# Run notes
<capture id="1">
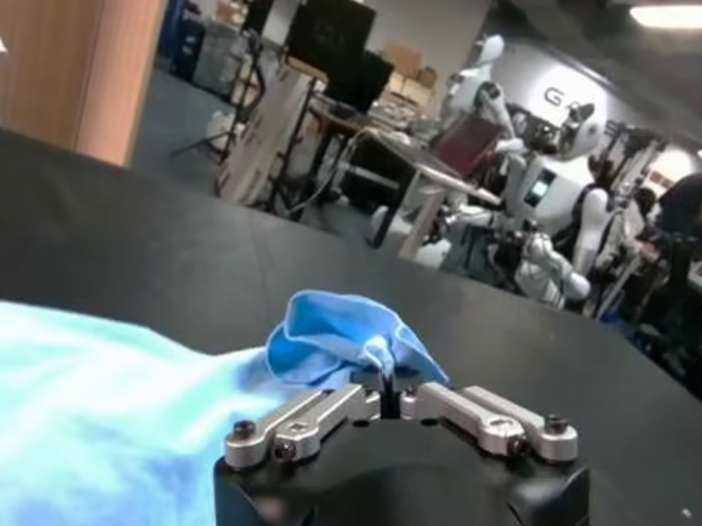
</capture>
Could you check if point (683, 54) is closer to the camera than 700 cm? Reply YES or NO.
YES
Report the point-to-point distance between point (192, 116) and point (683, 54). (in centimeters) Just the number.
539.1
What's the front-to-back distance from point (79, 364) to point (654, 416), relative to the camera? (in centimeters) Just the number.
29.4
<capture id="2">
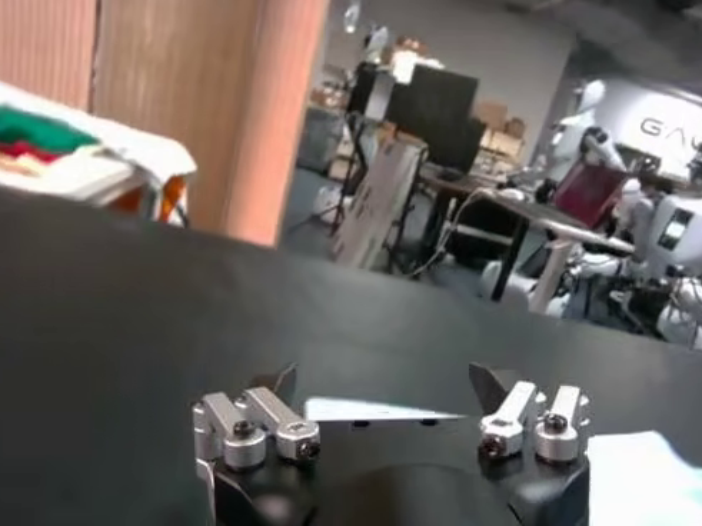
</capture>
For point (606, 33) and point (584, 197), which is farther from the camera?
point (606, 33)
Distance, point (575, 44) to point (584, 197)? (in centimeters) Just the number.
509.4
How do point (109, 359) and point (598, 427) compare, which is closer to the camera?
point (109, 359)
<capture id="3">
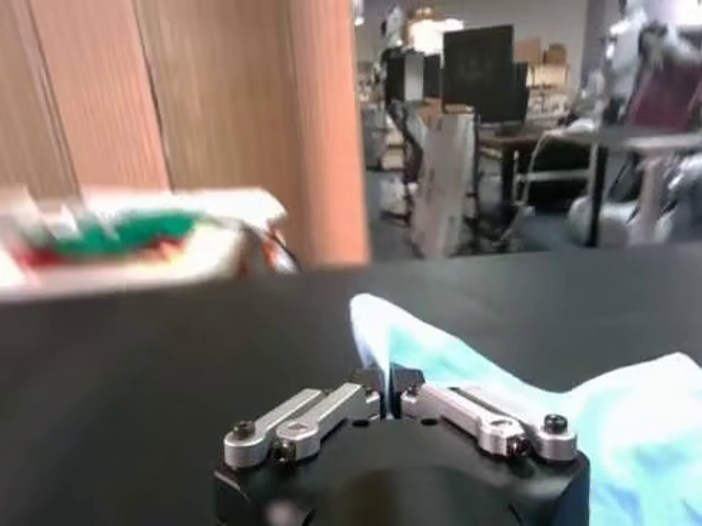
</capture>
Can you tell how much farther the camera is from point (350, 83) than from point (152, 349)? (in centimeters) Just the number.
93.2
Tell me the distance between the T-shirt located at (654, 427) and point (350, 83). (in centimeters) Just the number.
129.6
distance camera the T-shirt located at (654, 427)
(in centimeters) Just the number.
25.7
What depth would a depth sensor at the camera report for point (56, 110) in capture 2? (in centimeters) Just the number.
78.6
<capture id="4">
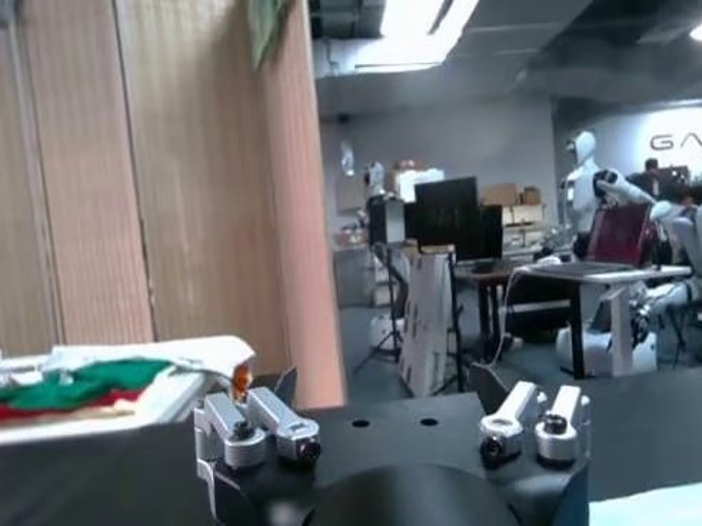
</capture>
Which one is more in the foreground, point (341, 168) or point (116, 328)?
point (116, 328)
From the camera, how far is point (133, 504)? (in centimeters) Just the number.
44.6
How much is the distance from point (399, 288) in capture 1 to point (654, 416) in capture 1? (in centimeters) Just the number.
34.2
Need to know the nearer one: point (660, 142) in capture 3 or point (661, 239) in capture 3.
point (660, 142) in capture 3
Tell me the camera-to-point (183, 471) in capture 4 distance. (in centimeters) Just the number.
50.2
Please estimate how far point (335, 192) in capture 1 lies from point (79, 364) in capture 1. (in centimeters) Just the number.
378.9
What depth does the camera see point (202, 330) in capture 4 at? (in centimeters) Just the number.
181.7
